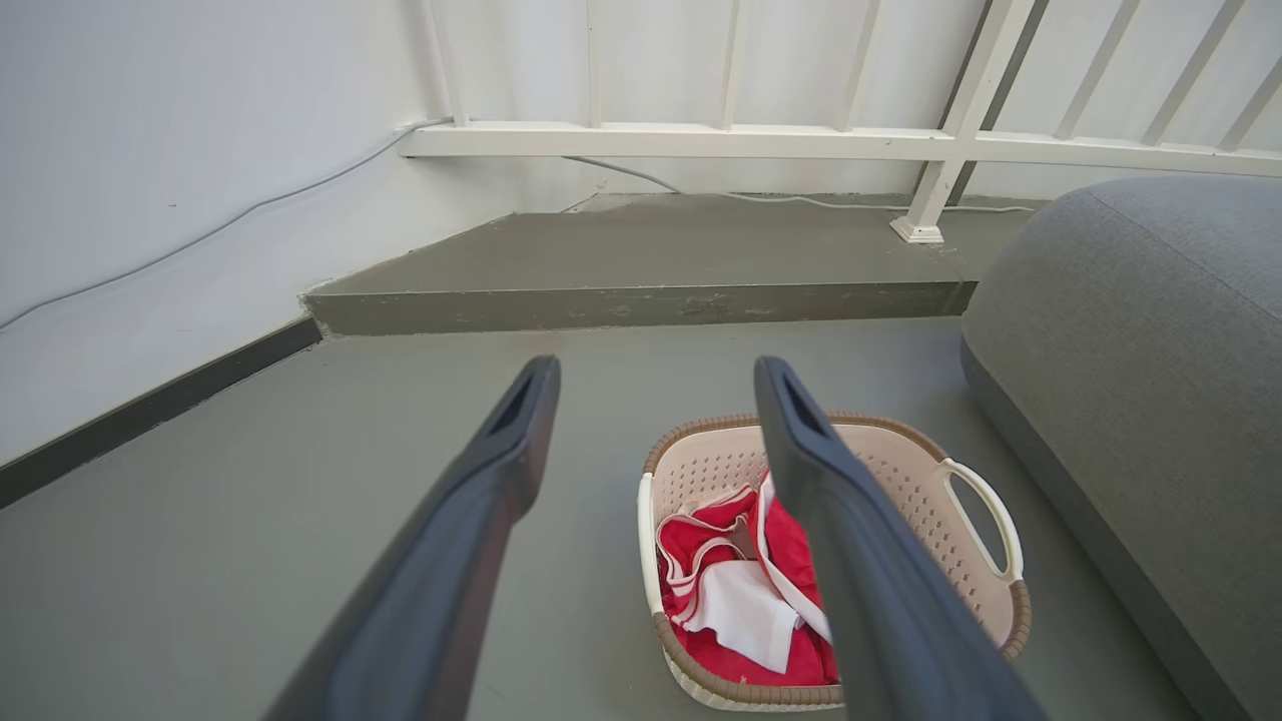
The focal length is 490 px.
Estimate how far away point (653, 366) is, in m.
0.712
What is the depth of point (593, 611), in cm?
46.3
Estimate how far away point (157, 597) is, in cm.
44.5
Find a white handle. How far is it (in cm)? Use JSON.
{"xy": [949, 469], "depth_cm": 43.1}
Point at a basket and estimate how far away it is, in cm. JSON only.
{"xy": [705, 459], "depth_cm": 47.9}
